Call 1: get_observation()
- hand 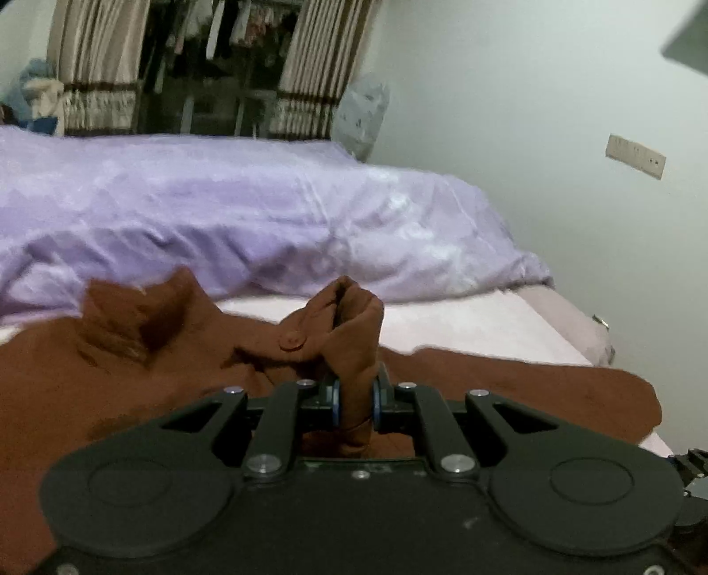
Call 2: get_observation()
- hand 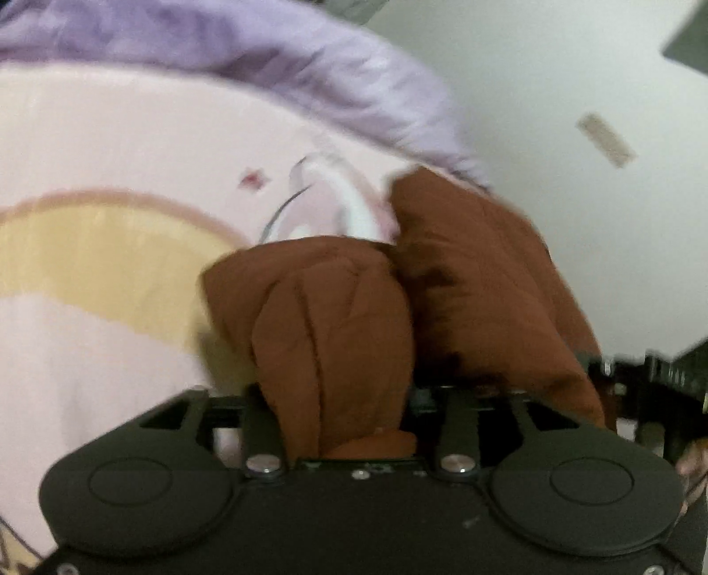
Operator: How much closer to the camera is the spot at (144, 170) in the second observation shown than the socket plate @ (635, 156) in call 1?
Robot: 605 mm
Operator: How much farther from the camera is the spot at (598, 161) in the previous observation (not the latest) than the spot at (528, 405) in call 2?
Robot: 846 mm
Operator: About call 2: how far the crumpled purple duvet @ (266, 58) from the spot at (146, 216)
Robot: ~294 mm
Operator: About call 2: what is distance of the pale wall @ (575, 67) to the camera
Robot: ~926 mm
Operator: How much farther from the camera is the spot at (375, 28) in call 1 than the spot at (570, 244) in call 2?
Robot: 945 mm
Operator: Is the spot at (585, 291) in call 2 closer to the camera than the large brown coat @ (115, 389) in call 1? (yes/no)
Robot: no
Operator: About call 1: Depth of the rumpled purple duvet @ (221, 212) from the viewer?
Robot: ~430 mm
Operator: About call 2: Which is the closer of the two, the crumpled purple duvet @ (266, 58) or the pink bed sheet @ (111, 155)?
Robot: the pink bed sheet
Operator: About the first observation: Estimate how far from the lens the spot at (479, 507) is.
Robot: ~47 mm
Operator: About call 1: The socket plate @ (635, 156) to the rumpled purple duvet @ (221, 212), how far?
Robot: ~1237 mm
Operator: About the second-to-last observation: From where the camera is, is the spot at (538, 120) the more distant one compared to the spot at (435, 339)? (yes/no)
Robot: yes
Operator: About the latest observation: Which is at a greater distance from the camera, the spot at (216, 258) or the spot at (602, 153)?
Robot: the spot at (602, 153)
